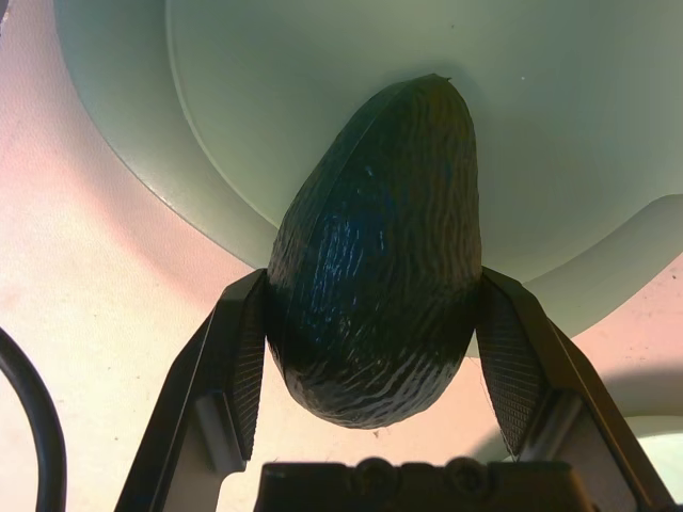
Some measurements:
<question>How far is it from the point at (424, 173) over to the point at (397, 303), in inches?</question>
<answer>Around 1.2 in, point to point.</answer>
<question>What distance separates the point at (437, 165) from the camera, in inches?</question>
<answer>That's 3.9 in.</answer>
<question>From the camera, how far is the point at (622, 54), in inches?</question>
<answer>Maybe 5.1 in.</answer>
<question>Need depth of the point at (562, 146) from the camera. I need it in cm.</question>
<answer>I'd estimate 14.1 cm.</answer>
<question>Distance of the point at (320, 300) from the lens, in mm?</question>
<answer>I'd say 98 mm.</answer>
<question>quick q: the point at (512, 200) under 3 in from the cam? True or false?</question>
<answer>false</answer>
